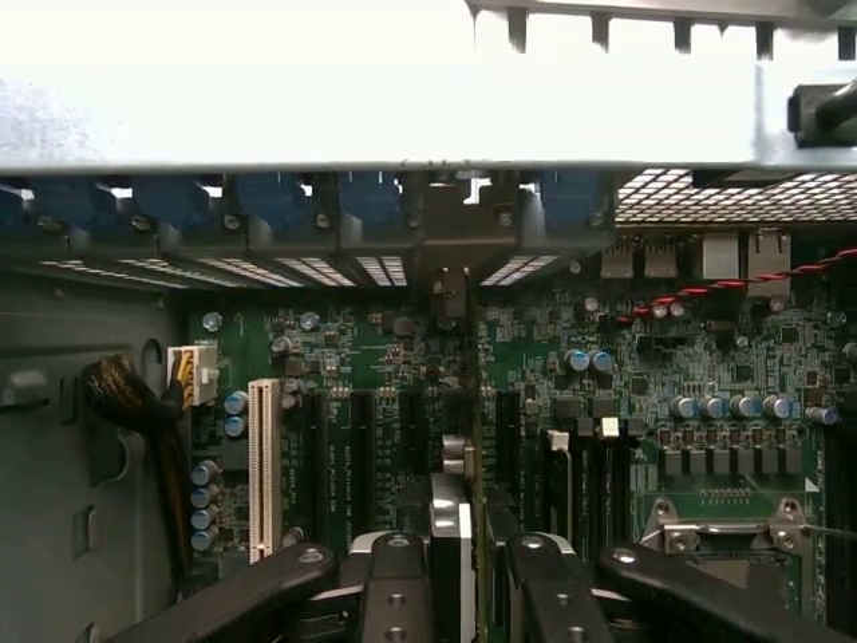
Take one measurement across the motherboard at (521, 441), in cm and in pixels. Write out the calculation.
Physical size ≈ 27.4 cm
Endpoints: (192, 434), (823, 448)
Size in the image = sqrt((823 - 192)^2 + (448 - 434)^2) = 631 px
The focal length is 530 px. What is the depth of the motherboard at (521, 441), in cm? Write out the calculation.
Depth = focal length * physical size / size in the image = 530 * 27.4 / 631 = 23.0 cm
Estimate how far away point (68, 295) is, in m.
0.158
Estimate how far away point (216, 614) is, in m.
0.081
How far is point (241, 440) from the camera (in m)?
0.221
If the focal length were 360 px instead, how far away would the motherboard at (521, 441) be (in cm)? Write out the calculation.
Depth = focal length * physical size / size in the image = 360 * 27.4 / 631 = 15.6 cm
